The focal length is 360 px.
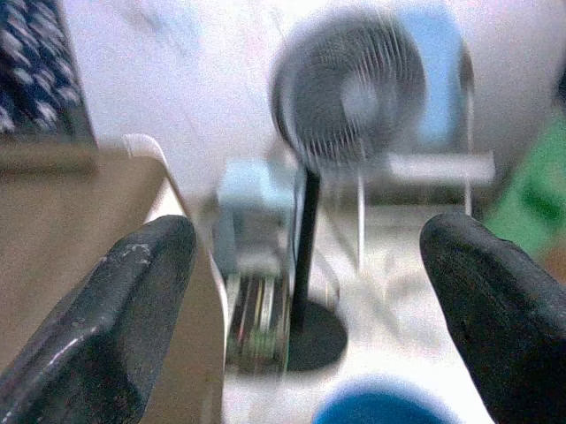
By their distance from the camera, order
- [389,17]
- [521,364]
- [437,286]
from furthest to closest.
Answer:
[389,17]
[437,286]
[521,364]

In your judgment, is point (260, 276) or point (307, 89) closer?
point (307, 89)

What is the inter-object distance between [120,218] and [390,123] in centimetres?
48.8

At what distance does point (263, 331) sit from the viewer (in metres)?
0.842

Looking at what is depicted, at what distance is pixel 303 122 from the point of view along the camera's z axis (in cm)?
55.8

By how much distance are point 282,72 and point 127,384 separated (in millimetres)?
545

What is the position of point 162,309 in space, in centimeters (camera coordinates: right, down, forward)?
(-2.6, 2.1, 7.7)

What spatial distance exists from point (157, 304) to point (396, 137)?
592 millimetres

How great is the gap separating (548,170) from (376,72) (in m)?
0.752

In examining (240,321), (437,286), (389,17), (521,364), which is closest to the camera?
(521,364)

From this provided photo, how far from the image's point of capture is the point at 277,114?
0.554 m

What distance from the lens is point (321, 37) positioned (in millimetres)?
529

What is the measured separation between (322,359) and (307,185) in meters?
0.485

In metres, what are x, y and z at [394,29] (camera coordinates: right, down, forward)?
(0.164, -0.273, 0.535)

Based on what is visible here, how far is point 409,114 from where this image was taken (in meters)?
0.596

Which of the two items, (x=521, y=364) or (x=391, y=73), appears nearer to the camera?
(x=521, y=364)

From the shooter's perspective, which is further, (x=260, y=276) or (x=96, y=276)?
(x=260, y=276)

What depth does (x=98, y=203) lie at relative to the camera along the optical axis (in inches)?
9.52

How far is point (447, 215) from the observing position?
9.7 centimetres

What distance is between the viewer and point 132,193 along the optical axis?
25.0 centimetres

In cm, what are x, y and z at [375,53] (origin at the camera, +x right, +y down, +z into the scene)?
(14.1, -24.7, 55.9)

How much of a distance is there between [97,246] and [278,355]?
68.4 cm

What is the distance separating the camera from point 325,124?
0.571 m
